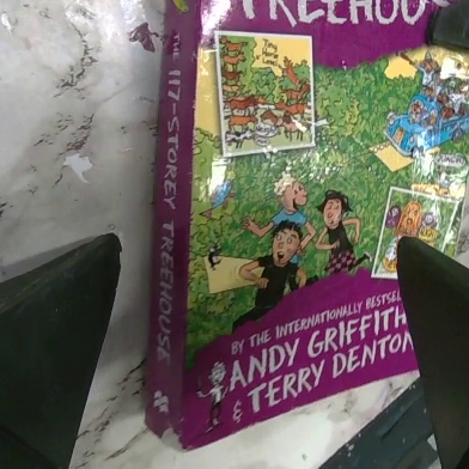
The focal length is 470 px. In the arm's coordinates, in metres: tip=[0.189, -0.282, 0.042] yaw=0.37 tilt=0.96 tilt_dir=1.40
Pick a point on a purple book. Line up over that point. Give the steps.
Purple book: at (320, 133)
Going straight down, the gripper lands at: (242, 242)
Offset right in the image ≈ 0.031 m
Offset up in the image ≈ 0.036 m
Image right, in the arm's axes = (cos(yaw), sin(yaw)) = (cos(0.37), sin(0.37)) = (0.932, 0.362)
Image up, in the arm's axes = (-sin(yaw), cos(yaw)) = (-0.362, 0.932)
Move = offset right × image right + offset up × image up = 0.031 × (0.932, 0.362) + 0.036 × (-0.362, 0.932) = (0.016, 0.045) m
Goal = tip + move = (0.189, -0.282) + (0.016, 0.045) = (0.205, -0.237) m
Distance to move = √(0.016² + 0.045²) = 0.048 m
Lined up to begin with (within 0.02 m)? 0.048 ≥ 0.02, so no
